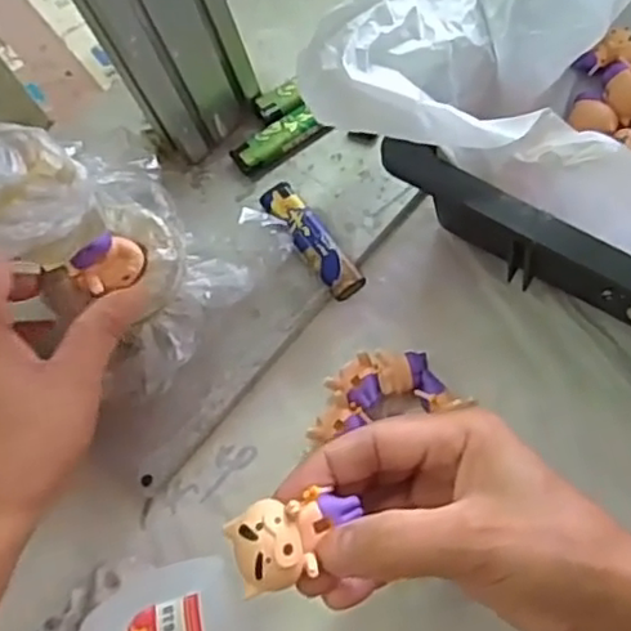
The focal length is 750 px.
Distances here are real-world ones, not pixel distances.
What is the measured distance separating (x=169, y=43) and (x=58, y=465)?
0.671 feet

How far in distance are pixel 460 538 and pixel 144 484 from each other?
19.0cm

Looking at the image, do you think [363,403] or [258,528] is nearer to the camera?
[258,528]

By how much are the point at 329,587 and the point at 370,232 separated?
0.20 meters

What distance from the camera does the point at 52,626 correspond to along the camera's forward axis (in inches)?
15.82

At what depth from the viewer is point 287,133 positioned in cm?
46.0

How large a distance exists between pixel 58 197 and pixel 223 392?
148 millimetres

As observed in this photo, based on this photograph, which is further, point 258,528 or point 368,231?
point 368,231

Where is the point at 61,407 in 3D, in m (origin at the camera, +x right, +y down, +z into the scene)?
(-0.097, 0.034, 0.351)

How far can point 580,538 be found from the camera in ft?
0.92

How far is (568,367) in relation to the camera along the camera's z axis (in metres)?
0.40

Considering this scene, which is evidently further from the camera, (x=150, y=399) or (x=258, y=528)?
(x=150, y=399)

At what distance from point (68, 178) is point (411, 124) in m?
0.14

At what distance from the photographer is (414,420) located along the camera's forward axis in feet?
1.02

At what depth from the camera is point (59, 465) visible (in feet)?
1.14

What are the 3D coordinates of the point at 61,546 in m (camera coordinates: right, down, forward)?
(-0.112, 0.104, 0.418)

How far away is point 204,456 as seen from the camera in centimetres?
42.3

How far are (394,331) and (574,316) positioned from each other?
10.1 centimetres

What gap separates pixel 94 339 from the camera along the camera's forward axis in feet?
1.24

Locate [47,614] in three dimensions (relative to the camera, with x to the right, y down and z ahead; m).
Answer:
(-0.112, 0.130, 0.404)

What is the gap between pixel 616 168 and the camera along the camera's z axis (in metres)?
0.32
